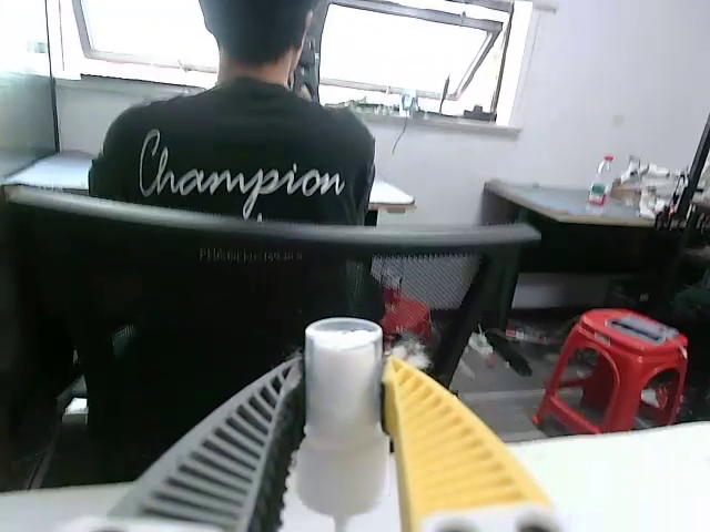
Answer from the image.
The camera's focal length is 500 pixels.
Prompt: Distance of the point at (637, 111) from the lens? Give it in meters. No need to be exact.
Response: 2.22

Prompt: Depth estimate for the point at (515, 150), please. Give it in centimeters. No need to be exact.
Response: 217

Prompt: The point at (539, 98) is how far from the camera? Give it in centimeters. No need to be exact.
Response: 211

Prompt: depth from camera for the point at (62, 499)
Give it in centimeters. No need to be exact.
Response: 33

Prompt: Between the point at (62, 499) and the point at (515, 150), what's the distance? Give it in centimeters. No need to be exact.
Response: 215

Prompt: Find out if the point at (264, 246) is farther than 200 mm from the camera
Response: Yep

